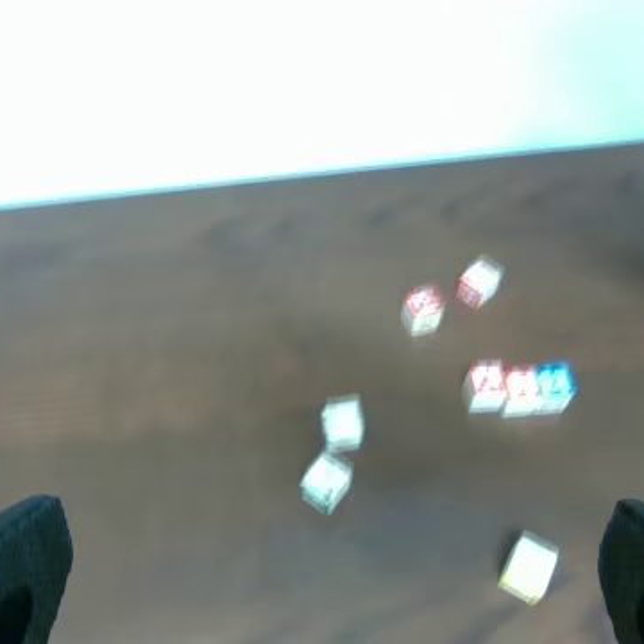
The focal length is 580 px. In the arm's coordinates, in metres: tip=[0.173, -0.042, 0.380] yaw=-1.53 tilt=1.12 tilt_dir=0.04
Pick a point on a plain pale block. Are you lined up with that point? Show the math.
Plain pale block: pixel (344, 421)
Spot straight below the gripper: below the image
Error right in the image ≈ 0.015 m
Error up in the image ≈ 0.214 m
Image right, in the arm's axes = (cos(yaw), sin(yaw)) = (cos(-1.53), sin(-1.53)) = (0.041, -0.999)
Image up, in the arm's axes = (-sin(yaw), cos(yaw)) = (0.999, 0.041)
Move = error right * image right + error up * image up = 0.015 * (0.041, -0.999) + 0.214 * (0.999, 0.041) = (0.214, -0.006) m
New position = tip + move = (0.173, -0.042) + (0.214, -0.006) = (0.387, -0.048) m
Length of the move = sqrt(0.214^2 + (-0.006)^2) = 0.214 m
Lined up (within 0.02 m)? 0.214 >= 0.02, so no
